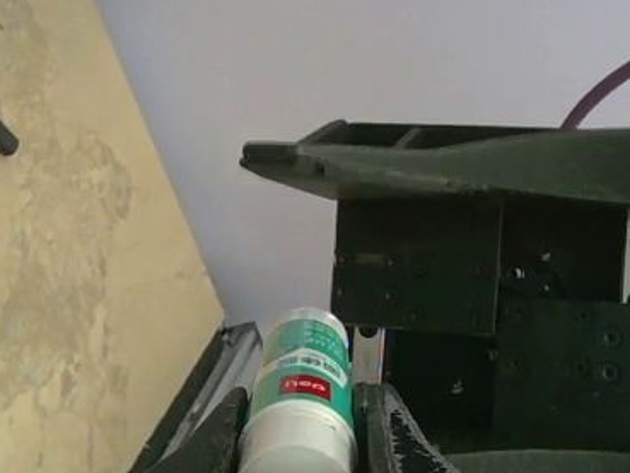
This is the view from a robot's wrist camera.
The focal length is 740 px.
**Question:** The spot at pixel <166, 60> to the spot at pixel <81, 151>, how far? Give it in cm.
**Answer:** Just about 17.1 cm.

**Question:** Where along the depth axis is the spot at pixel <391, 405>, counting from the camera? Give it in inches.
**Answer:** Approximately 5.1 in.

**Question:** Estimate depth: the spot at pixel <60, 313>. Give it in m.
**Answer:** 0.562 m from the camera.

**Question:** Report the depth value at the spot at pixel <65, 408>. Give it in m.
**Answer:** Estimated at 0.537 m.

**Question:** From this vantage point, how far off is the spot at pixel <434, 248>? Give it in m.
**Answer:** About 0.212 m.

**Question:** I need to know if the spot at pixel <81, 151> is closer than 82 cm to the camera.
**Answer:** yes

